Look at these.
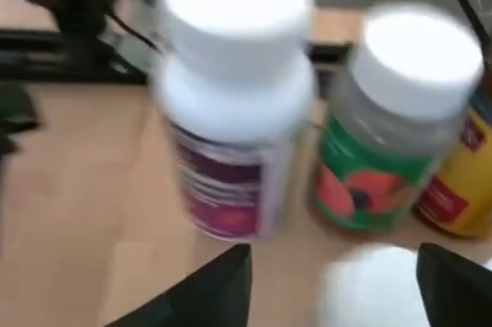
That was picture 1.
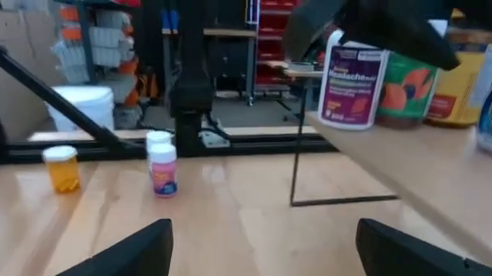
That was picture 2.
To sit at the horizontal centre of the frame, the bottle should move right.
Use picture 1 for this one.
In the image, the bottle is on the right.
